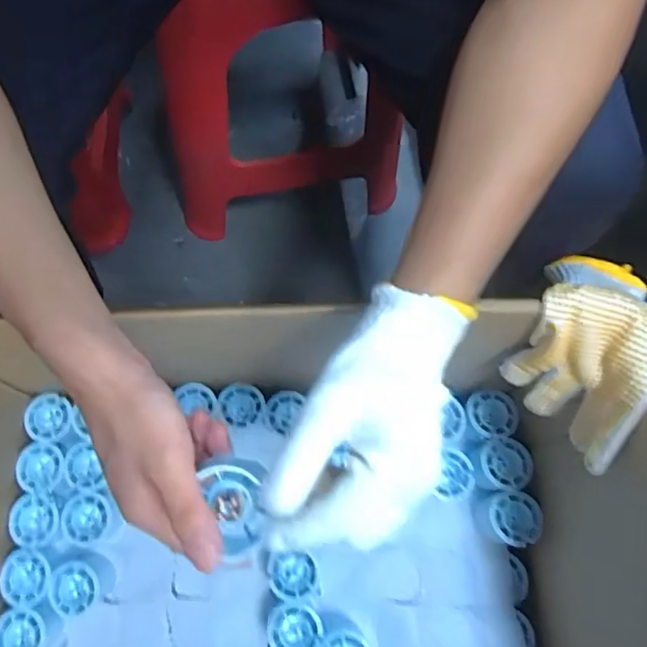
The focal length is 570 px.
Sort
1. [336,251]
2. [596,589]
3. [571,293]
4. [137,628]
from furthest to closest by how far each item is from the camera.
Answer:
[336,251] → [137,628] → [596,589] → [571,293]

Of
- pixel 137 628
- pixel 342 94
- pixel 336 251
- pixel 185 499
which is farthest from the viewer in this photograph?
pixel 342 94

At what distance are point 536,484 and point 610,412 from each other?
0.214 meters

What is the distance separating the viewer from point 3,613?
560mm

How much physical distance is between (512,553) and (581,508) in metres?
0.149

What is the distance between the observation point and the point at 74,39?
0.408 meters

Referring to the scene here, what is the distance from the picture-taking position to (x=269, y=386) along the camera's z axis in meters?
0.658

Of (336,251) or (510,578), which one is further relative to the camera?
(336,251)

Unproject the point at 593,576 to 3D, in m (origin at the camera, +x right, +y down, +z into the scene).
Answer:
(0.236, 0.224, 0.533)

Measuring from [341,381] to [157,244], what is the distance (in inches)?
28.46

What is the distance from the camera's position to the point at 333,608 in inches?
24.92

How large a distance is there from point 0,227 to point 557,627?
623 mm

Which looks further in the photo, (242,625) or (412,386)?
(242,625)

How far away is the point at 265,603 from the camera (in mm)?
637

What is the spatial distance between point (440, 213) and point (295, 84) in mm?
839

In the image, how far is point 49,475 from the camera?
611 mm

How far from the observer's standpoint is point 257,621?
2.078 feet

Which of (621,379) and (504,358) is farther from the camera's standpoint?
(504,358)

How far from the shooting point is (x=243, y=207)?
97.3cm

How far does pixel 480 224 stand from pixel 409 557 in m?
0.465

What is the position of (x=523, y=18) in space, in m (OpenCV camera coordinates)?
(0.109, -0.170, 0.330)

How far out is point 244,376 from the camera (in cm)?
65.5

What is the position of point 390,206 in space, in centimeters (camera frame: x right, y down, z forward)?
(10.9, -19.9, 98.1)
